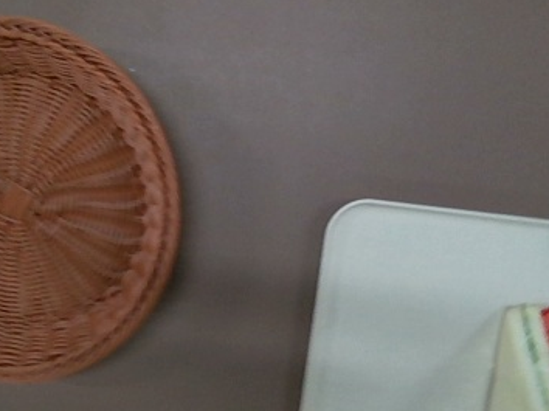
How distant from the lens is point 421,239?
1.697 ft

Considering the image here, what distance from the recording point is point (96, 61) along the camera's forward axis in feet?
1.48

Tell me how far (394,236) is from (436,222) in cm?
3.6

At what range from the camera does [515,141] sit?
1.683 feet

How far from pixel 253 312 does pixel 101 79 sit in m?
0.23

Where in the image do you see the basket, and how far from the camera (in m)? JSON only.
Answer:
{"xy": [3, 199], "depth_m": 0.504}

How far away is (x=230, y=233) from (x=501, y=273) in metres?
0.23

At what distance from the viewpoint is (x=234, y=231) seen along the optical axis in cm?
51.8

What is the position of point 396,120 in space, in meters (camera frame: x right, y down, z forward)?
(0.099, -0.069, 0.512)

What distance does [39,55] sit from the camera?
1.532 ft

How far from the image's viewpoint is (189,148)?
1.680 feet

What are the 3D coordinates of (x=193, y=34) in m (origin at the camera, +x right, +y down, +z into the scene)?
(-0.068, -0.141, 0.505)

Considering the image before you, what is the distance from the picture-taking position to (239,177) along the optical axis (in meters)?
0.51

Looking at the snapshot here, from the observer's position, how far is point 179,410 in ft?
1.74

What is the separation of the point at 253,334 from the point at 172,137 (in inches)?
7.28
